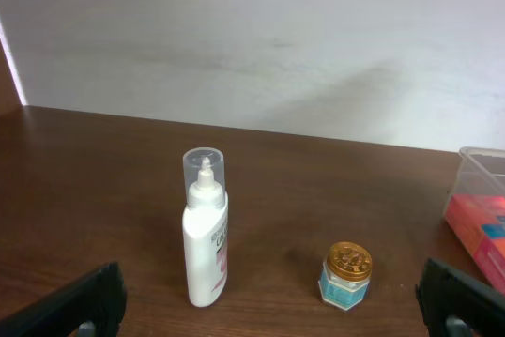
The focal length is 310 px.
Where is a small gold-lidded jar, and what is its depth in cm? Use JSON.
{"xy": [344, 282], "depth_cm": 26.4}
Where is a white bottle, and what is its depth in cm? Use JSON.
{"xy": [206, 210], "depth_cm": 22.6}
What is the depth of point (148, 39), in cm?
56.8
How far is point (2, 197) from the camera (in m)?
0.38
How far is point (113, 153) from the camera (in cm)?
49.7
